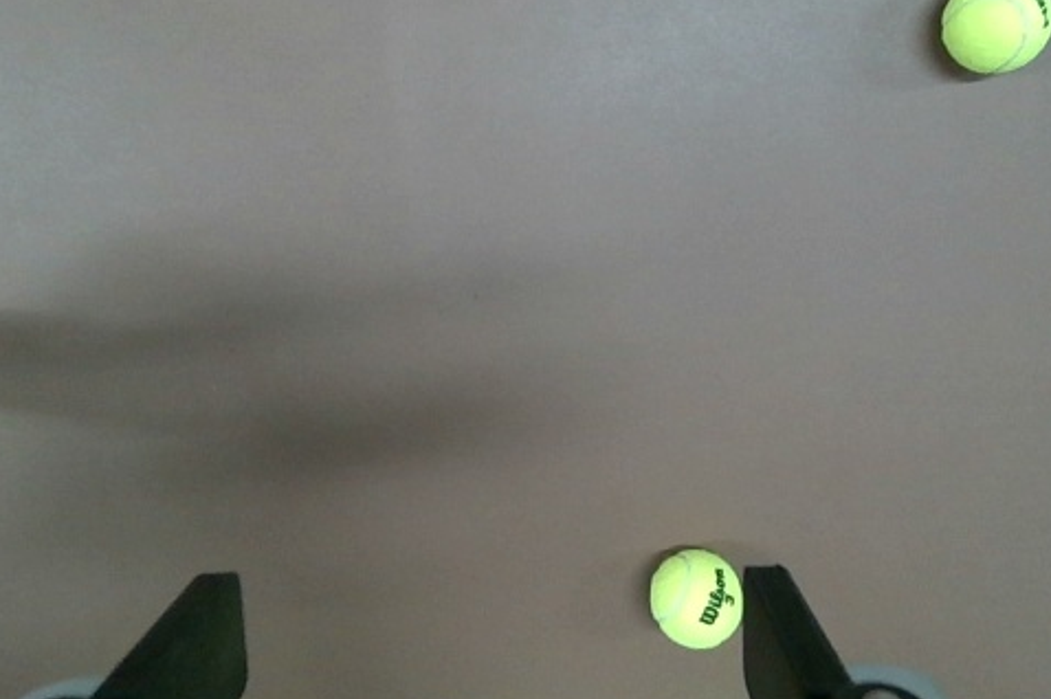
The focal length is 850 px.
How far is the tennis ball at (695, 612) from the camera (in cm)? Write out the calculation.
True size ≈ 6.9 cm
Edge pixels: (695, 548), (695, 649)
Size in pixels = 649 - 548 = 101 px
Depth = focal length × true size / size in pixels = 850 × 6.9 / 101 = 58.1 cm
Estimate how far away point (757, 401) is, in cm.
63.8
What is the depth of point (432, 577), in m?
0.664
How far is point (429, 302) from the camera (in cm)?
63.1
